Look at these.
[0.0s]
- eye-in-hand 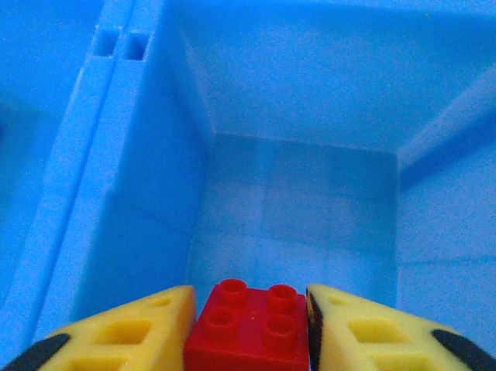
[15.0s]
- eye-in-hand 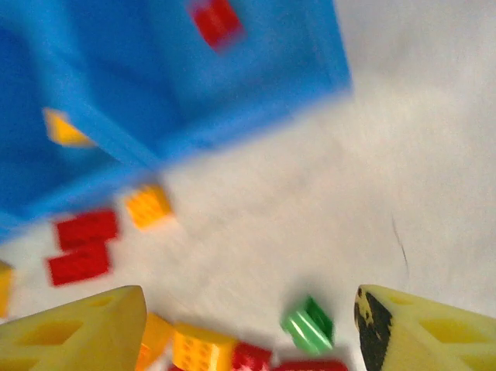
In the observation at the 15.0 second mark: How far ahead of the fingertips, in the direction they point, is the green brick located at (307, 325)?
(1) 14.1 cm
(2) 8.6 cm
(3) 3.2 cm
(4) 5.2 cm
(2)
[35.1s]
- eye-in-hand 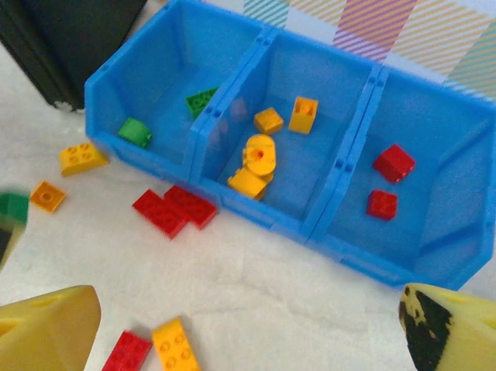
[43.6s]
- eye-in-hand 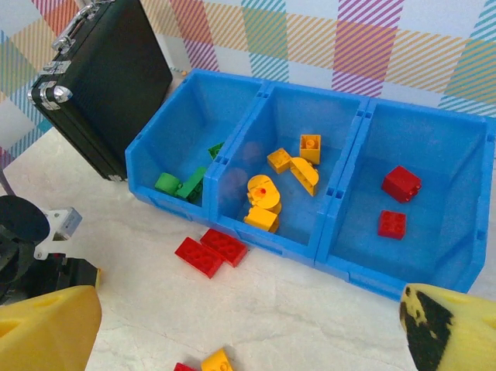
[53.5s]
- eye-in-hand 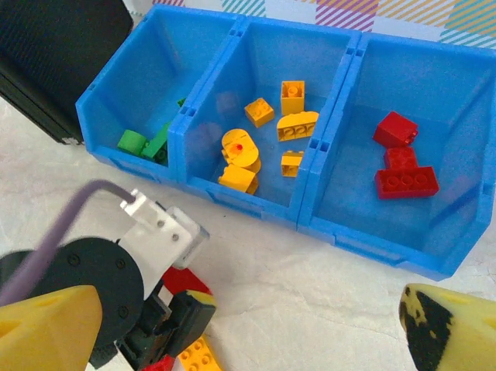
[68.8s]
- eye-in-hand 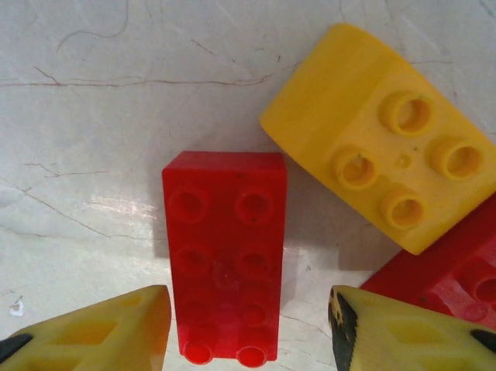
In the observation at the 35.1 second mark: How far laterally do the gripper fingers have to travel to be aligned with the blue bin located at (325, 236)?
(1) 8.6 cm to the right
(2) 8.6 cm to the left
(1)
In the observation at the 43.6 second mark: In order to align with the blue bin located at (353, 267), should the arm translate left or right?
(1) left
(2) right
(2)
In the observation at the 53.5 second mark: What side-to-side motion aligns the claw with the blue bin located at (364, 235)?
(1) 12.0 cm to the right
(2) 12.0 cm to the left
(1)
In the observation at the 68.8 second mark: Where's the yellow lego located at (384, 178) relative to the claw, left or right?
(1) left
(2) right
(2)
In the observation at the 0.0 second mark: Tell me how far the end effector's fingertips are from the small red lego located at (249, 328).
1.4 cm.
